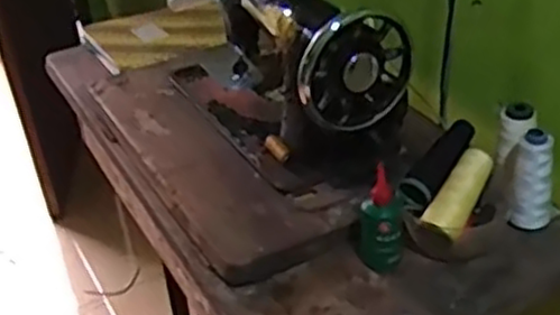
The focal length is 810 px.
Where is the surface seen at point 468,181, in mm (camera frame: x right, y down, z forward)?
(200, 25, 846)

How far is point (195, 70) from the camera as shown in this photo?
1.170 m

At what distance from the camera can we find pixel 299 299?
0.814 metres

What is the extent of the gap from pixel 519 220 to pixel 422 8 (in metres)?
0.361

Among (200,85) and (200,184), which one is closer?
(200,184)

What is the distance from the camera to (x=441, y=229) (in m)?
0.806

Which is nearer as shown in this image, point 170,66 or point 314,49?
point 314,49

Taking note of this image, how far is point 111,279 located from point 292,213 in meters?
1.316

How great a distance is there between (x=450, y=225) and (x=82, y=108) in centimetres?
59.1

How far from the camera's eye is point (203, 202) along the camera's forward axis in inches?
36.49

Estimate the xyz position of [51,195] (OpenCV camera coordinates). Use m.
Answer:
(-0.571, 0.095, 2.045)

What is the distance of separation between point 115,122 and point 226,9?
8.52 inches

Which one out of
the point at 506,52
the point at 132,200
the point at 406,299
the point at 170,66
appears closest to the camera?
the point at 406,299

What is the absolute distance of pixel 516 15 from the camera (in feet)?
2.970

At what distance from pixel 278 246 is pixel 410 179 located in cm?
15.4

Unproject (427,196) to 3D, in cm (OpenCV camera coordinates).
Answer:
(15.4, 4.1, 83.6)

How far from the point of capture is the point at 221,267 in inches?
33.05

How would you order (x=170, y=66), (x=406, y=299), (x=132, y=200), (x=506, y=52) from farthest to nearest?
(x=170, y=66) → (x=132, y=200) → (x=506, y=52) → (x=406, y=299)

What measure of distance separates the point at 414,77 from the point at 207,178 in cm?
33.3

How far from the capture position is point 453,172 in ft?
2.792

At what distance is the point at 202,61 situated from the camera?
47.11 inches

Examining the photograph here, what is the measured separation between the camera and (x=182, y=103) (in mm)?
1113
